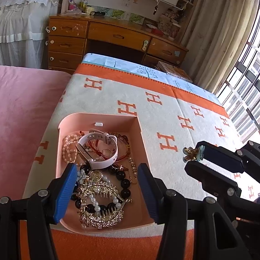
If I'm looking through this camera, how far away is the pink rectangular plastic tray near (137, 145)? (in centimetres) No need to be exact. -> 24 cm.
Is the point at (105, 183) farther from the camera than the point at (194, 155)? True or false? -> True.
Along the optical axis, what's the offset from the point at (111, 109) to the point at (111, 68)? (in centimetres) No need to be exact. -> 13 cm.
